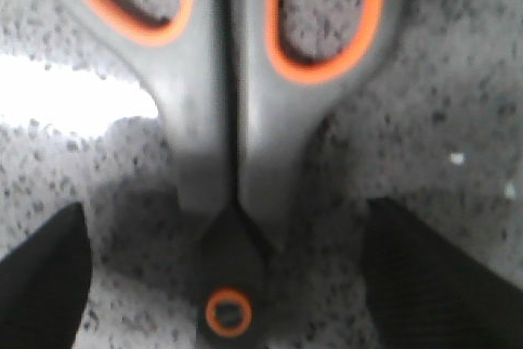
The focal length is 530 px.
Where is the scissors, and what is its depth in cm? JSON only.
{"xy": [242, 105], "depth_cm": 11.6}
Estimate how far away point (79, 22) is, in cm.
11.5
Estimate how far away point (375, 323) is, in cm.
11.0
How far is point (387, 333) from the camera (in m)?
0.104
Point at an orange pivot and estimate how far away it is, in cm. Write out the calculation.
Location: (230, 309)
Endpoints: (228, 288), (228, 337)
Apparent span = 337 - 288 = 49 px
True span ≈ 1.2 cm
Depth = focal length * true span / apparent span = 530 * 1.2 / 49 = 13.0 cm
